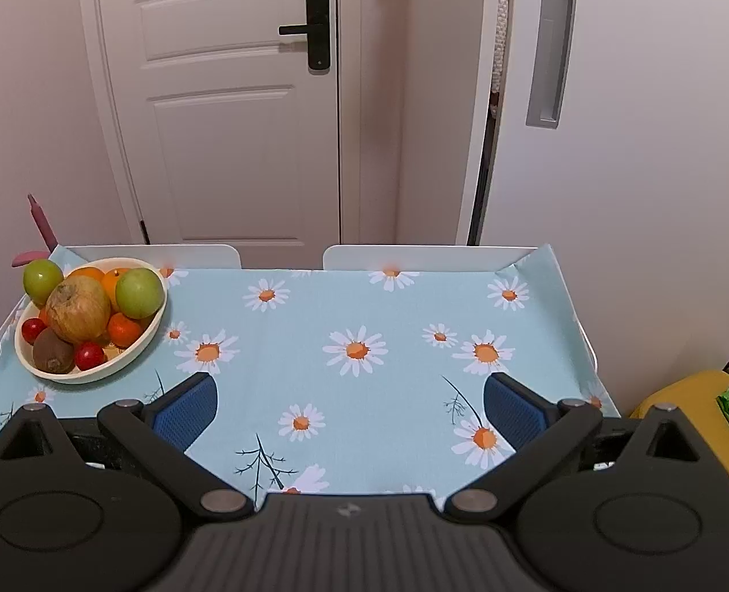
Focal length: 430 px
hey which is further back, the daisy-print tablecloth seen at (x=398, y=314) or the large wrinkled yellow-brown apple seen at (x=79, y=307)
the daisy-print tablecloth
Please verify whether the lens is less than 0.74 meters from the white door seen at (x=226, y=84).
no
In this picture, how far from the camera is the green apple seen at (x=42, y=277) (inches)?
around 15.3 inches
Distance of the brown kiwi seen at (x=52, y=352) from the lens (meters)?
around 0.352 meters
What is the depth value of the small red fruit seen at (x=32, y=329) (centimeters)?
around 37.2 centimeters
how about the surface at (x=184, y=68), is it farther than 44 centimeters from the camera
yes
